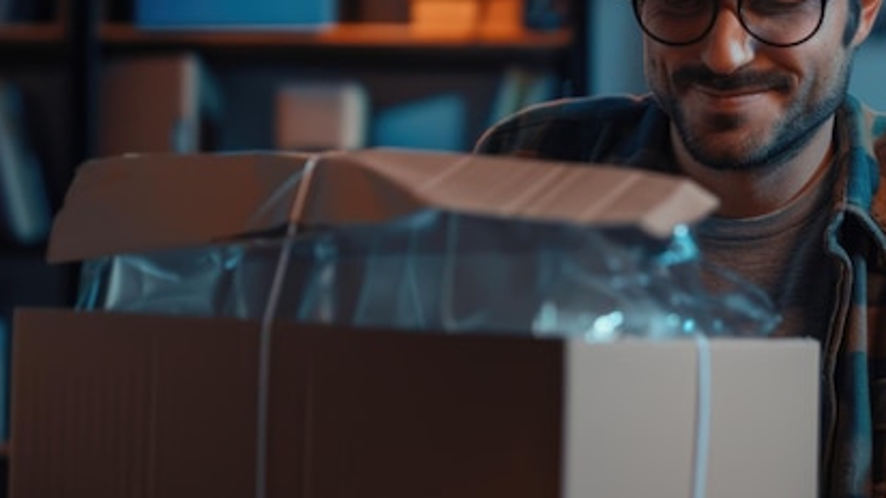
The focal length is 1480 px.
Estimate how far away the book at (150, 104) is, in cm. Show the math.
Endpoints: (99, 104), (216, 104)
True size ≈ 22.3 cm
Size in pixels = 216 - 99 = 117 px
Depth = focal length × true size / size in pixels = 1480 × 22.3 / 117 = 282.1 cm
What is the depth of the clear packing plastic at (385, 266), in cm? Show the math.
Endpoints: (85, 266), (769, 301)
True size ≈ 35.1 cm
Size in pixels = √((769 - 85)² + (301 - 266)²) = 685 px
Depth = focal length × true size / size in pixels = 1480 × 35.1 / 685 = 75.8 cm
